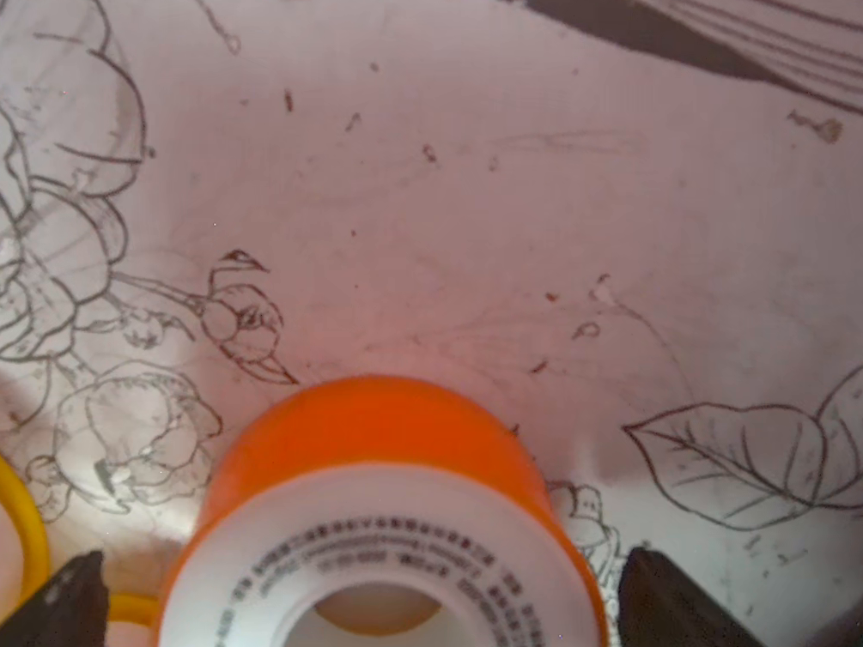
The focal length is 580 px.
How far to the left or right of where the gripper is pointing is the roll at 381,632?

0.3 cm to the right

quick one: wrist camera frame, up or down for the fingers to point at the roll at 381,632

down

